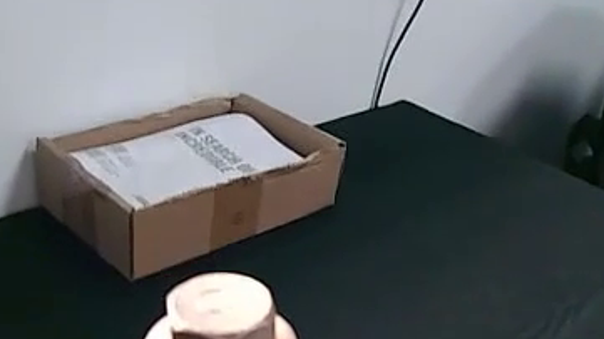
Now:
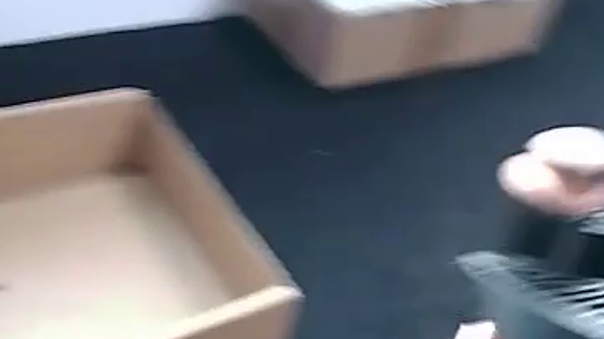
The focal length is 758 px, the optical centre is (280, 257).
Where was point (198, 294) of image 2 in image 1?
out of view
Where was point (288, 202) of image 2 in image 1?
out of view
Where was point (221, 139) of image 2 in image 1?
out of view
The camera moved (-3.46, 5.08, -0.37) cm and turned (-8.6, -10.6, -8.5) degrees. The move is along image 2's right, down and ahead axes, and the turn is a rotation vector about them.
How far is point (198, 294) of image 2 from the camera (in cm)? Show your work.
Match in image 1: out of view, so can't triangulate
Depth ≈ 41.8 cm
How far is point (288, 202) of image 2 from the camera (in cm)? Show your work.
Match in image 1: out of view, so can't triangulate
Depth ≈ 47.7 cm
